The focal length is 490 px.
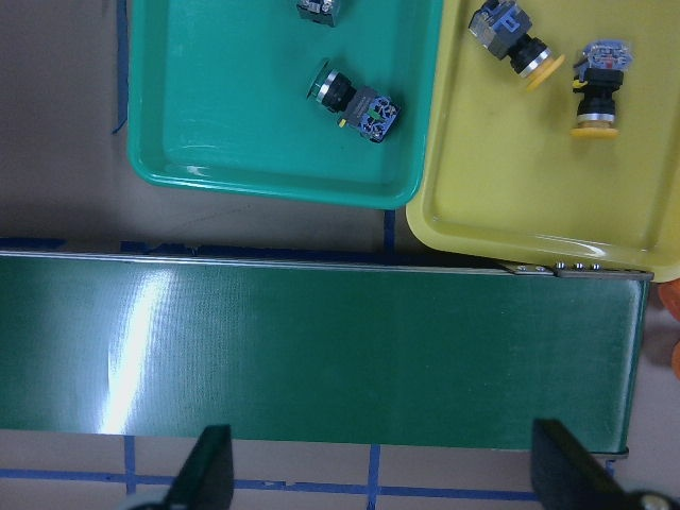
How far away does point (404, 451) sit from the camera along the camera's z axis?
491 millimetres

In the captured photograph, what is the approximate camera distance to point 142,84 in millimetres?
410

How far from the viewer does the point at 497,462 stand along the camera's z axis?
49.2cm

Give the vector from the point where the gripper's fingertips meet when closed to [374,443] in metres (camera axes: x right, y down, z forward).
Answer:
(0.015, 0.099, 0.251)

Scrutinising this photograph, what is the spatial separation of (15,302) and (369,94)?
33.1cm

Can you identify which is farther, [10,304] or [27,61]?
[27,61]

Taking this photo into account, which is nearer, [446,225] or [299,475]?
[446,225]

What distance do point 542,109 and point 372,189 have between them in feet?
0.55

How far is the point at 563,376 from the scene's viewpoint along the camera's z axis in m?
0.40

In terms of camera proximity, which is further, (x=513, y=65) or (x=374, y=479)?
(x=374, y=479)

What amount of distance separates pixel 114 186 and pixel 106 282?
10.2 cm

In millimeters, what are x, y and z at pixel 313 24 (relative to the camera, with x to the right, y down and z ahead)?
(-24, -197, 422)

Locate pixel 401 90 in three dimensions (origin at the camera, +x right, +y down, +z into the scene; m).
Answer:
(0.051, -0.142, 0.428)

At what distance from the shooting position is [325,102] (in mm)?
406

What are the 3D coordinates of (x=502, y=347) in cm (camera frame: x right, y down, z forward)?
(12.9, 7.5, 39.8)

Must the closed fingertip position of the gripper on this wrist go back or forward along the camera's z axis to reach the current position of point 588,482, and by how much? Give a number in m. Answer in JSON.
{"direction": "back", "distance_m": 0.049}

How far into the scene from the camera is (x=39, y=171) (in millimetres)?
447

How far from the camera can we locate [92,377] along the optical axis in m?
0.41

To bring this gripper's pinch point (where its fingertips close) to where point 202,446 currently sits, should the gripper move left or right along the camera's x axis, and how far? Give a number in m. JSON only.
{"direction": "left", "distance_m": 0.049}

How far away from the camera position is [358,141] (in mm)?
435

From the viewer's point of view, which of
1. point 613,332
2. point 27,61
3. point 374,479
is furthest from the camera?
point 374,479

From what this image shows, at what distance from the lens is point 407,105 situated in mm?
423

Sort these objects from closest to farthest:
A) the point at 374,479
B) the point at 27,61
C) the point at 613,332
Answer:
the point at 613,332, the point at 27,61, the point at 374,479

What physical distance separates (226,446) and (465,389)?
0.30 meters

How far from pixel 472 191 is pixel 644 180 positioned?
0.15m

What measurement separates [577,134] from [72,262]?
16.85 inches

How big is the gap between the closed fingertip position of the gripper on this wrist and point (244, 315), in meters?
0.25
